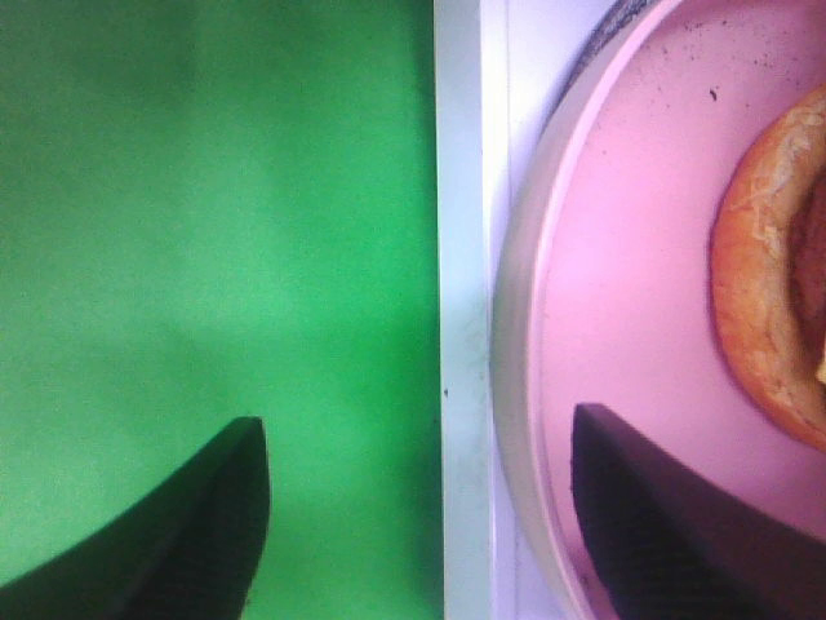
### Euclidean distance, fingertips → the burger located at (775, 297)? In cm, please.
Around 12.2 centimeters.

### you're the gripper. is the round pink plate located at (633, 258) less than 26 centimeters from your fingertips?
Yes.

